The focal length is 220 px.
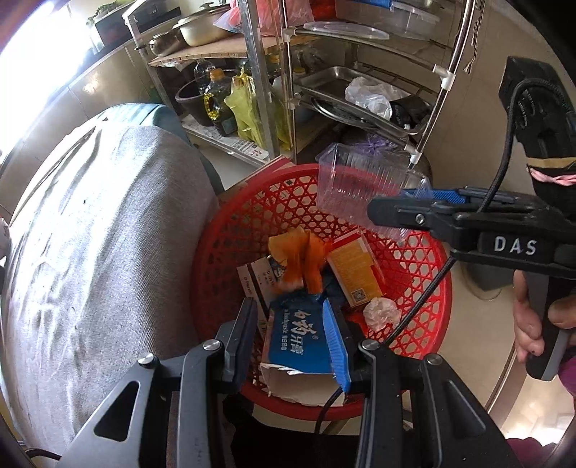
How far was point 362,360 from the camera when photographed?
73 mm

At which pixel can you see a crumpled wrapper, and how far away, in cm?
[379, 313], 21.6 cm

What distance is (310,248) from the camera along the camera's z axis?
248 millimetres

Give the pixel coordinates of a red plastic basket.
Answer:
(424,284)

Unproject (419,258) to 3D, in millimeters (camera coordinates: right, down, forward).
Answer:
(141, 12, 206)

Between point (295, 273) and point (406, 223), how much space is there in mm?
152

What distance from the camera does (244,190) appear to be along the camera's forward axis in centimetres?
21.4

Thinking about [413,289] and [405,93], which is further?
[405,93]

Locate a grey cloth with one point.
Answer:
[90,234]

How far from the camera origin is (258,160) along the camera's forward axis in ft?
2.298

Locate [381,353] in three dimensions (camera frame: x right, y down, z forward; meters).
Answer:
(0.035, 0.040, 0.070)

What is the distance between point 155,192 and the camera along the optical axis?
155 millimetres

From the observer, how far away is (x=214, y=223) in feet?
0.659

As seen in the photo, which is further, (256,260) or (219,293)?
(256,260)

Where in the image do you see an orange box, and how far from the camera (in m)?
(354, 270), 0.241 m

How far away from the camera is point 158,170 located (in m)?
0.165

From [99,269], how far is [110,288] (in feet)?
0.080

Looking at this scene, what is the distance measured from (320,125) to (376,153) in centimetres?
28.9

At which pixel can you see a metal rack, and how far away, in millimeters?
(259, 90), 413 millimeters

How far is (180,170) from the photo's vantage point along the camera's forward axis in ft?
0.576

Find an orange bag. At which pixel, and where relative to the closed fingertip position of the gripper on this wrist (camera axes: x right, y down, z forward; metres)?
(301,259), offset (0.016, -0.021, 0.120)

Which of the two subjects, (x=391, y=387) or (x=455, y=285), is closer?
(x=391, y=387)

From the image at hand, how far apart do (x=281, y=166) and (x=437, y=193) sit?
0.310 meters
